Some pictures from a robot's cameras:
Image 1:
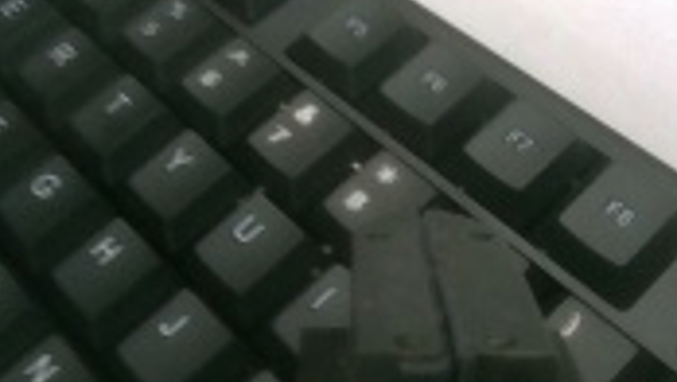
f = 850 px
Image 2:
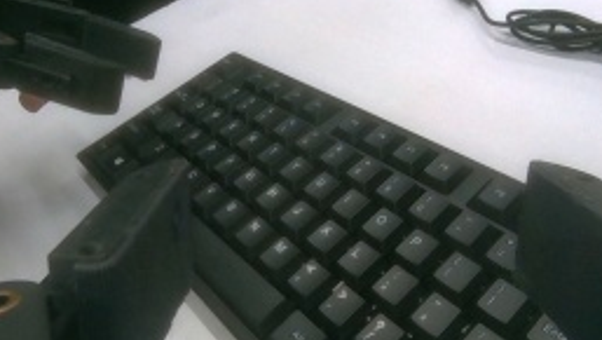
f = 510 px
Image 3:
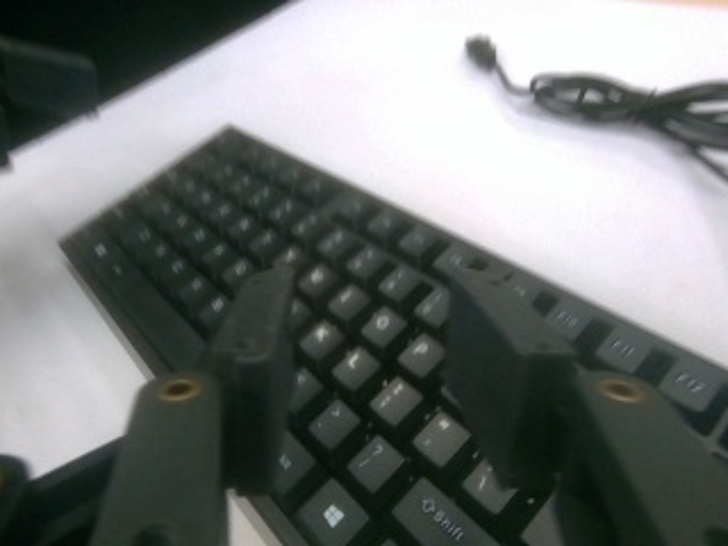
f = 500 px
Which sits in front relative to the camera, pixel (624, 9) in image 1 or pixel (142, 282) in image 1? pixel (142, 282) in image 1
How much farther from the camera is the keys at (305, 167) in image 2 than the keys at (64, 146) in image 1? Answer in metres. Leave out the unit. 0.097
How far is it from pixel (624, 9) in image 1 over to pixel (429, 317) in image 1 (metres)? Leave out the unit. 0.119
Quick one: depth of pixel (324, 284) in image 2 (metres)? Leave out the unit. 0.201
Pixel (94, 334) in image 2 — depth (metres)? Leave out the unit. 0.070
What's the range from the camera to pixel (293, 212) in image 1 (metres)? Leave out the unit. 0.137
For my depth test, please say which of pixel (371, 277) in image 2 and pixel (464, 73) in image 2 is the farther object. pixel (464, 73) in image 2
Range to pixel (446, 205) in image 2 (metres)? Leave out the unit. 0.213
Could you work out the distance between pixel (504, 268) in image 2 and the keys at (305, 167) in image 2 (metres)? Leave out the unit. 0.103
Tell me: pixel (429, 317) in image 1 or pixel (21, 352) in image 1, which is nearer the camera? pixel (429, 317) in image 1
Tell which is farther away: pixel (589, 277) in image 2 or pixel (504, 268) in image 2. pixel (504, 268) in image 2
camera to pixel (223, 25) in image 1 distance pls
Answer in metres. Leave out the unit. 0.159
